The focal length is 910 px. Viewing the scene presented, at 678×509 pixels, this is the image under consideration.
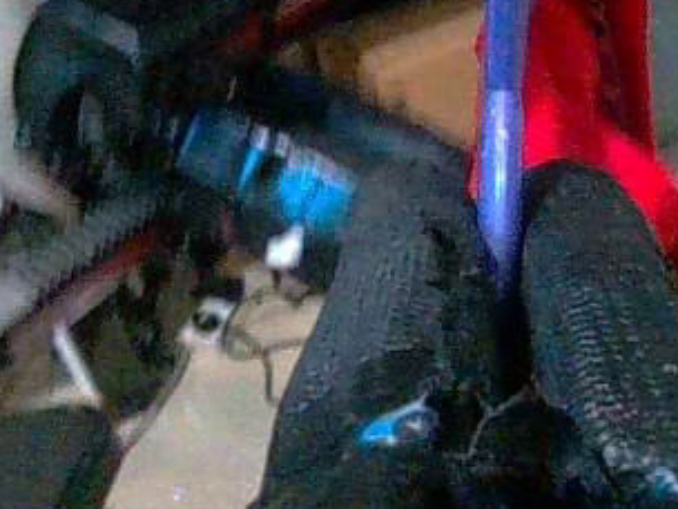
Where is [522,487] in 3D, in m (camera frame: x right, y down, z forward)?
(0.012, 0.016, 0.062)

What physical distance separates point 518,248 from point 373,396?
0.022m

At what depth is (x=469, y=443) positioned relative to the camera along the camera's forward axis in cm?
6.1

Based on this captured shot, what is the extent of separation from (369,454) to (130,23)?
120mm

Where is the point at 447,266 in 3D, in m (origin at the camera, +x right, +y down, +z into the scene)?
(0.009, 0.001, 0.072)

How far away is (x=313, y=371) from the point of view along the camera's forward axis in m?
0.068

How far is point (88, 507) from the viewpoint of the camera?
86.8 cm

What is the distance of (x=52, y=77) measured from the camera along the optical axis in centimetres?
16.6

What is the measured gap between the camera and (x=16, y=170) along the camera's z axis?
17.2cm

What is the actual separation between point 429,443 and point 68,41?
126 mm

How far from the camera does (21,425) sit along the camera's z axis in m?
0.932

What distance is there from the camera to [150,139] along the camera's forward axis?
166 mm

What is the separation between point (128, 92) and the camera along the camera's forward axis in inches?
6.33

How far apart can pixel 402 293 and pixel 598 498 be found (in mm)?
20

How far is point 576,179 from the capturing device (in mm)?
83

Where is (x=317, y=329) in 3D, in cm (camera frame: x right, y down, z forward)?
(-0.2, 0.6, 7.2)
